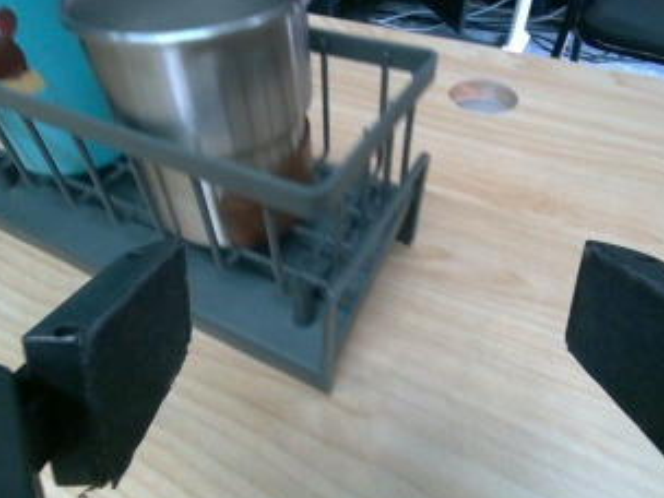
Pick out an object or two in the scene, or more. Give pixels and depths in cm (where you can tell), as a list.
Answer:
- steel cup (197, 103): 13.9 cm
- wire rack (306, 202)

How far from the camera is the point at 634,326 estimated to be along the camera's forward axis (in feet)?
0.244

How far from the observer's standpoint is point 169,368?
0.270 ft

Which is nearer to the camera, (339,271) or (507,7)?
(339,271)

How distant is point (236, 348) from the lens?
8.10 inches

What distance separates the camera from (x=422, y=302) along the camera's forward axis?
222 millimetres

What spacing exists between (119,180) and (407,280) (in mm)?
151

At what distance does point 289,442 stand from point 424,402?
0.180ft

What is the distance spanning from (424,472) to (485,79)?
303mm

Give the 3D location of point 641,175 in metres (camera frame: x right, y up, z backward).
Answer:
(0.186, 0.044, -0.283)

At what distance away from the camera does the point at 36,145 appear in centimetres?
20.0

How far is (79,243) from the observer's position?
0.760 feet

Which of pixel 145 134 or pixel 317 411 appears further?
pixel 317 411

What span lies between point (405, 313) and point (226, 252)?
0.085m

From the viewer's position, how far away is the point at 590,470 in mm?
169

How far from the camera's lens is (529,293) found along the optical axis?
225 millimetres

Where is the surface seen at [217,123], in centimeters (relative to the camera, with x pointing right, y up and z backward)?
(-3.5, 3.8, -14.5)

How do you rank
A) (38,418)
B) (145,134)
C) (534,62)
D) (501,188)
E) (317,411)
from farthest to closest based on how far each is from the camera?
1. (534,62)
2. (501,188)
3. (317,411)
4. (145,134)
5. (38,418)
